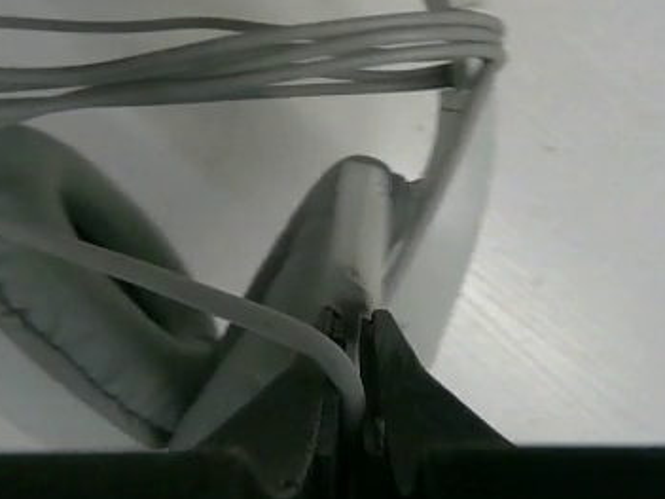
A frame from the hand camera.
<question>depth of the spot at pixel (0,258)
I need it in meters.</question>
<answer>I'd estimate 0.219 meters.</answer>
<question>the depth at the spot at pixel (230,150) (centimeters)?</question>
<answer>Somewhere near 39.3 centimeters.</answer>
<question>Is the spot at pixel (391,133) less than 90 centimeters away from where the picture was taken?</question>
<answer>Yes</answer>
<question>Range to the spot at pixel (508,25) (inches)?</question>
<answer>Somewhere near 15.4 inches.</answer>
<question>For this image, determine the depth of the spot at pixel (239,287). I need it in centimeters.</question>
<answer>It's about 40.3 centimeters away.</answer>
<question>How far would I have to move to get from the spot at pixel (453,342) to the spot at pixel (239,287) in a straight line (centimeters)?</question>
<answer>Best guess: 12.1 centimeters.</answer>
